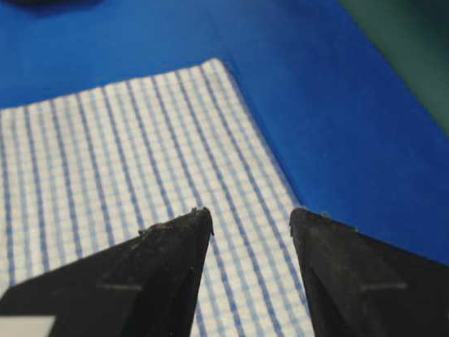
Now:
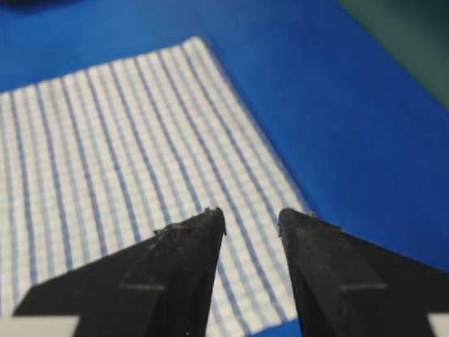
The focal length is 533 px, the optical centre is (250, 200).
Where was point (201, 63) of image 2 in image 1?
[219, 86]
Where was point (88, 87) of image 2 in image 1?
[105, 106]
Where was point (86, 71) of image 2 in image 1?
[103, 89]
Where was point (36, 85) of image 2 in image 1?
[52, 101]
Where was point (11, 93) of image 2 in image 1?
[25, 107]
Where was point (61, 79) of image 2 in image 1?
[77, 96]
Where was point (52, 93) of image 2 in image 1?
[67, 111]
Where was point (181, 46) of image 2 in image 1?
[200, 67]
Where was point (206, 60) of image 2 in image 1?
[225, 83]
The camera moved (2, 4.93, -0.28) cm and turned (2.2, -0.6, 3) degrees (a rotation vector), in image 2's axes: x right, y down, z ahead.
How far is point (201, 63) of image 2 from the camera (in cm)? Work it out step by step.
In image 1: (219, 86)
Lens distortion: small
Without the rotation = (219, 86) rotated by (-2.2, 0.6, -3) degrees = (219, 109)
Shift in y = 109 - 63 = 46 px
Pixels from centre = 109 - 200 = -91 px
Depth = (focal length * move down - pixels from centre * move ahead) / shift = (533 * 4.93 - (-91) * (-0.28)) / 46 = (2627.69 - 25.48) / 46 = 2602.21 / 46 = 56.6 cm
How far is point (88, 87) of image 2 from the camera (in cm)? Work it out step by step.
In image 1: (105, 106)
Lens distortion: small
Without the rotation = (105, 106) rotated by (-2.2, 0.6, -3) degrees = (108, 135)
Shift in y = 135 - 87 = 48 px
Pixels from centre = 135 - 200 = -65 px
Depth = (focal length * move down - pixels from centre * move ahead) / shift = (533 * 4.93 - (-65) * (-0.28)) / 48 = (2627.69 - 18.2) / 48 = 2609.49 / 48 = 54.4 cm
